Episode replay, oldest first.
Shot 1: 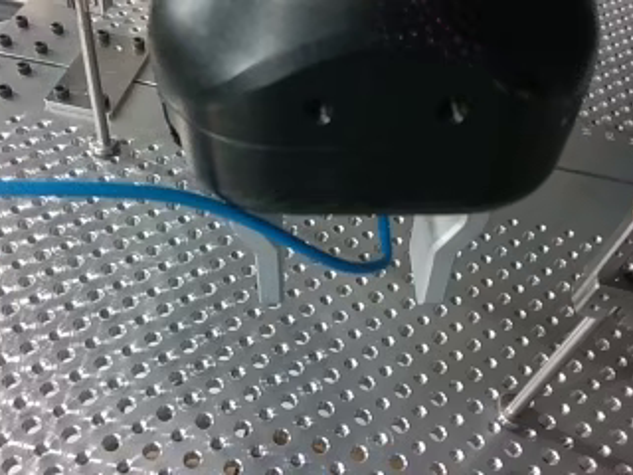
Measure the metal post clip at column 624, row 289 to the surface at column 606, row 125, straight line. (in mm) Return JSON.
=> {"value_mm": 335}
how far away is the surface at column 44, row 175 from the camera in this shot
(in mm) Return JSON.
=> {"value_mm": 396}
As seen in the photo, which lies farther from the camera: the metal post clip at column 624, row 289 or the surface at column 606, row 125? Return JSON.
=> {"value": "surface at column 606, row 125"}
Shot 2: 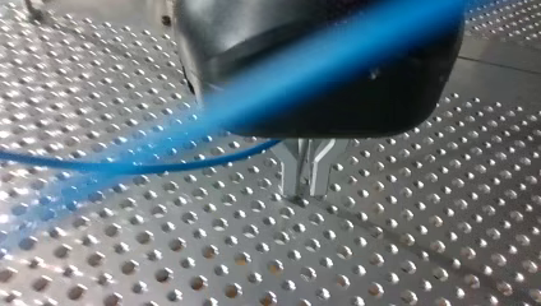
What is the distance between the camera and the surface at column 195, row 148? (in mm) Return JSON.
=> {"value_mm": 285}
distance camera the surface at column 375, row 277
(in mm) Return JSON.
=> {"value_mm": 231}
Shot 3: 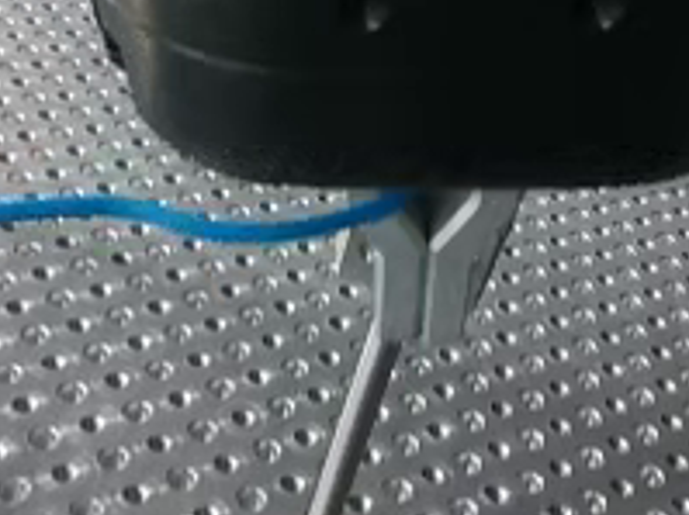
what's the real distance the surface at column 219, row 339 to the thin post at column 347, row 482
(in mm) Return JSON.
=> {"value_mm": 105}
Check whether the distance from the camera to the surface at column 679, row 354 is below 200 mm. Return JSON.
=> {"value": false}
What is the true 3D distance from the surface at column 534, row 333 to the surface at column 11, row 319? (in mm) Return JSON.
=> {"value_mm": 187}
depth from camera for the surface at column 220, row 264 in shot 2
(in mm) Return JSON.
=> {"value_mm": 226}
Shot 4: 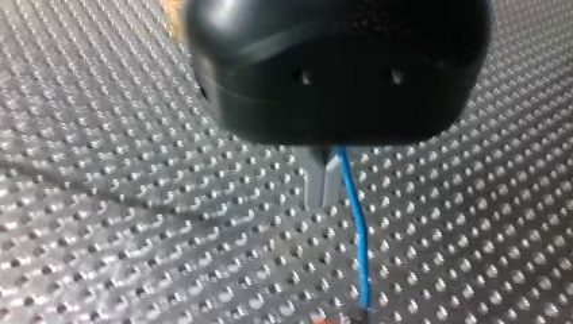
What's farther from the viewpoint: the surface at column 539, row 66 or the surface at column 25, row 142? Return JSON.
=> {"value": "surface at column 539, row 66"}
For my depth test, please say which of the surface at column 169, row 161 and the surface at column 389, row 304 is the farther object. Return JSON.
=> {"value": "surface at column 169, row 161"}
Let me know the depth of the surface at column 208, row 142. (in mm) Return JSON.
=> {"value_mm": 337}
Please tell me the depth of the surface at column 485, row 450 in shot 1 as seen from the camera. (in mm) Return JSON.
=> {"value_mm": 313}
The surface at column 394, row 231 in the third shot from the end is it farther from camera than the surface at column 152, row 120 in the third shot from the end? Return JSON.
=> {"value": false}
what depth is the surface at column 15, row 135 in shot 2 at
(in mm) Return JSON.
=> {"value_mm": 274}
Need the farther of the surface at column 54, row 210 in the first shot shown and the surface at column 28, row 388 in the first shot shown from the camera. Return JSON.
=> {"value": "surface at column 54, row 210 in the first shot shown"}
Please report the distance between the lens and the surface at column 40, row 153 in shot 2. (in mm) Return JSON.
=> {"value_mm": 266}
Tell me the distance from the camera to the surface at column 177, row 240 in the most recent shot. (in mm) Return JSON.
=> {"value_mm": 281}
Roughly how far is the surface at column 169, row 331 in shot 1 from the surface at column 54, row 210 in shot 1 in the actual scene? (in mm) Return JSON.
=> {"value_mm": 117}
